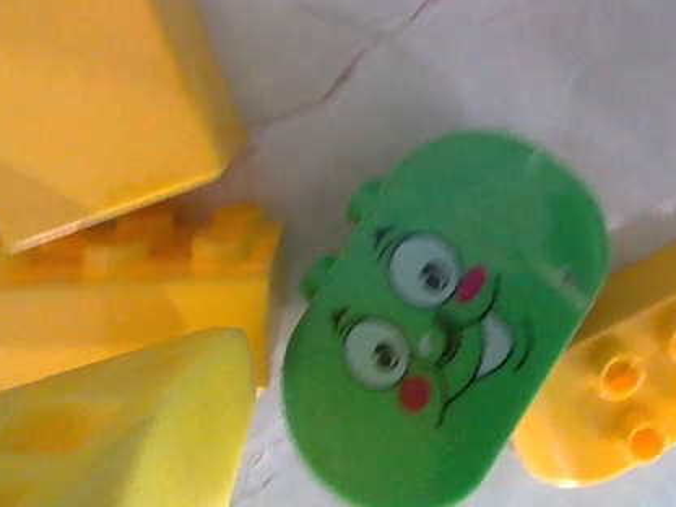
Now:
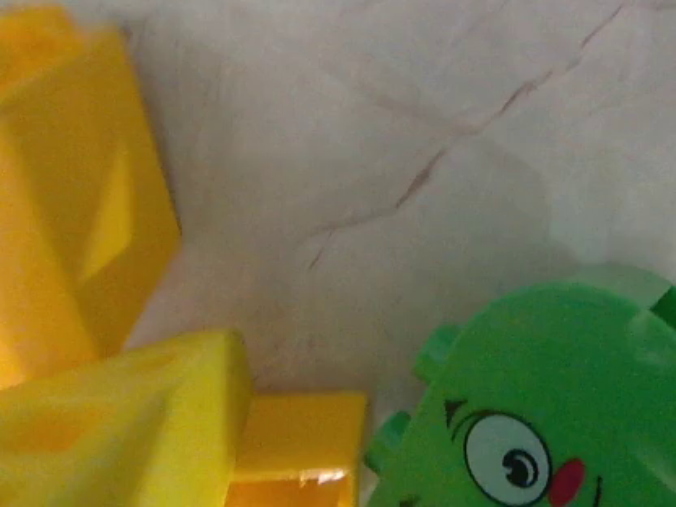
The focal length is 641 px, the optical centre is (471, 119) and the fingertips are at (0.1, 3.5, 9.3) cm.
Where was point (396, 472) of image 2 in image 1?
[328, 292]
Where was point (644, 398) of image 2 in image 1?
[536, 213]
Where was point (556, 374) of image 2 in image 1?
[468, 200]
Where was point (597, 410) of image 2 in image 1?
[499, 225]
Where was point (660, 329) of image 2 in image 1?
[550, 161]
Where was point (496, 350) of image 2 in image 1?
[419, 185]
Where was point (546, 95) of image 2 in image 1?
[449, 5]
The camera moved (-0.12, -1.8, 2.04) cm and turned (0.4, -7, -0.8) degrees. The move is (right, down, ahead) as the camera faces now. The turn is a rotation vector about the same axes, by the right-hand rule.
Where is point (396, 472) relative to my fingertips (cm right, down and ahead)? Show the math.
Match in image 1: (328, 292)
Lens distortion: small
Corrected for the turn = (328, 292) rotated by (-0.4, 7, 0.8) degrees = (406, 292)
Shift in y = 292 - 472 = -180 px
Pixels from centre = 292 - 119 = 173 px
Depth = (focal length * move down - pixels from centre * move ahead) / shift = (641 * (-1.8) - 173 * 2.04) / (-180) = (-1153.8 - 352.92) / (-180) = -1506.72 / (-180) = 8.4 cm
Right of the camera = (x - centre x) * depth / focal length = (396 - 471) * 8.4 / 641 = -1.0 cm
Down from the camera = (y - centre y) * depth / focal length = (472 - 119) * 8.4 / 641 = 4.6 cm
From the fingertips = (right, down, depth) - fingertips = (-1.0, 4.6, 8.4) - (0.1, 3.5, 9.3) = (-1.1, 1.1, -0.9) cm
Would closing now pinch that exact spot? yes
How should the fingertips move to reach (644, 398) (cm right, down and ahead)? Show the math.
Match in image 1: (536, 213)
Lens distortion: small
Corrected for the turn = (536, 213) rotated by (-0.4, 7, 0.8) degrees = (615, 221)
Shift in y = 221 - 398 = -177 px
Pixels from centre = 221 - 119 = 102 px
Depth = (focal length * move down - pixels from centre * move ahead) / shift = (641 * (-1.8) - 102 * 2.04) / (-177) = (-1153.8 - 208.08) / (-177) = -1361.88 / (-177) = 7.7 cm
Right of the camera = (x - centre x) * depth / focal length = (644 - 471) * 7.7 / 641 = 2.1 cm
Down from the camera = (y - centre y) * depth / focal length = (398 - 119) * 7.7 / 641 = 3.4 cm
From the fingertips = (right, down, depth) - fingertips = (2.1, 3.4, 7.7) - (0.1, 3.5, 9.3) = (2.0, -0.1, -1.6) cm
Would closing now pinch that exact spot? maybe
